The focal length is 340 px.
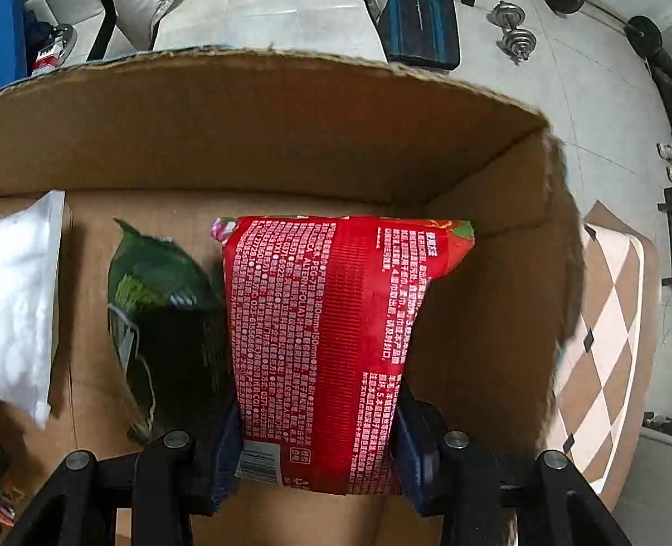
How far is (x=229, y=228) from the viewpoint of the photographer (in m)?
0.09

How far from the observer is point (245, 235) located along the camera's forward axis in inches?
3.38

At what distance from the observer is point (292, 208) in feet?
0.55

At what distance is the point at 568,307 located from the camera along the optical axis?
73 mm

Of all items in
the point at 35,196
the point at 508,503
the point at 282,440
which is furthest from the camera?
the point at 35,196

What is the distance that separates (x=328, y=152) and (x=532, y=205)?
0.07 meters

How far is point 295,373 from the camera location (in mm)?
83

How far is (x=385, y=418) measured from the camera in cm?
8.4

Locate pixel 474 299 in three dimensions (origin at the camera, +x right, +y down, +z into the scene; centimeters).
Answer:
(5.2, 1.0, 12.0)

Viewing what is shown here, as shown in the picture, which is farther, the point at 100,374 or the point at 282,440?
the point at 100,374

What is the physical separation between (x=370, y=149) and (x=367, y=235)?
4.4 centimetres

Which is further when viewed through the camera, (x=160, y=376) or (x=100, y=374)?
(x=100, y=374)

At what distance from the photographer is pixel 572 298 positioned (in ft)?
0.24

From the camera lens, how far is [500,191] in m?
0.10

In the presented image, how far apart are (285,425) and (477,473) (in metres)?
0.05

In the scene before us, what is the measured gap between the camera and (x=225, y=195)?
0.16m

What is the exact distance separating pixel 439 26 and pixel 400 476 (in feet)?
3.95

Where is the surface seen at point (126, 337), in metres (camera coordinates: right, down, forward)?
(-0.077, 0.023, 0.107)

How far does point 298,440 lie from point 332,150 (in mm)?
95

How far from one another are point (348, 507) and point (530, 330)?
0.498 ft

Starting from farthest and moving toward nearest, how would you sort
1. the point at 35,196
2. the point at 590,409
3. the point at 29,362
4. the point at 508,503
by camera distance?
1. the point at 590,409
2. the point at 35,196
3. the point at 29,362
4. the point at 508,503

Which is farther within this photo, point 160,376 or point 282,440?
point 160,376

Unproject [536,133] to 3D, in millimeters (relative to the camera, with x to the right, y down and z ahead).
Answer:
(59, -41, 81)
